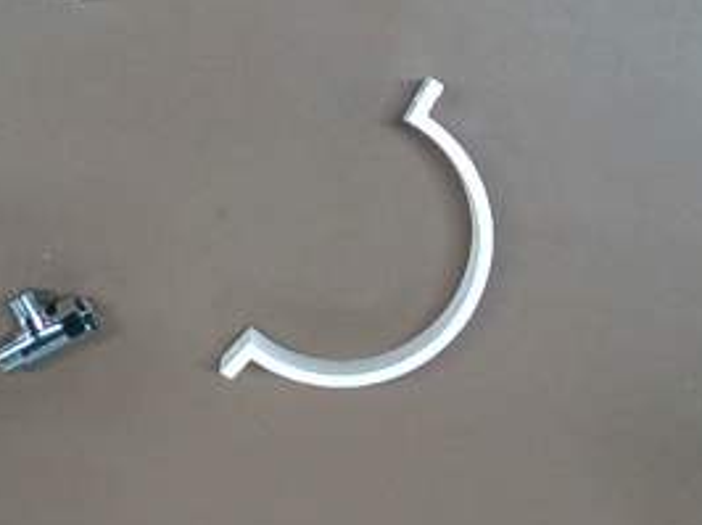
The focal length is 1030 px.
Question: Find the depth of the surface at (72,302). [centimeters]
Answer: 55.3 centimeters.

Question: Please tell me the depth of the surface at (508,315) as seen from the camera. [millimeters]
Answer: 578 millimeters.

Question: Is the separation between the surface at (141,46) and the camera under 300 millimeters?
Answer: Nope.

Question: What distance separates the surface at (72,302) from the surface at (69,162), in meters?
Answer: 0.077 meters.

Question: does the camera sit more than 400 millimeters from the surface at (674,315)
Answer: Yep.

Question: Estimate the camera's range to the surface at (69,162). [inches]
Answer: 21.4 inches.

